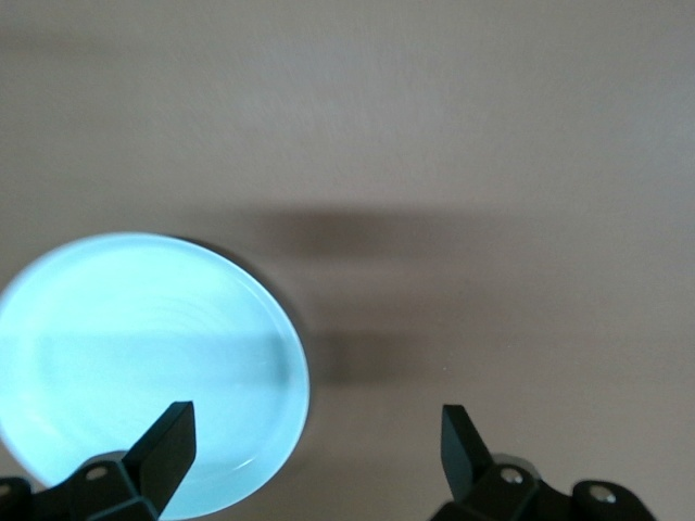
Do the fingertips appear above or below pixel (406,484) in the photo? Above.
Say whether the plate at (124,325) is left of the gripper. Yes.
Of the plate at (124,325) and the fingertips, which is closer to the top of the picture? The plate at (124,325).
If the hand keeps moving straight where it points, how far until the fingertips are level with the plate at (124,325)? 0.09 m.
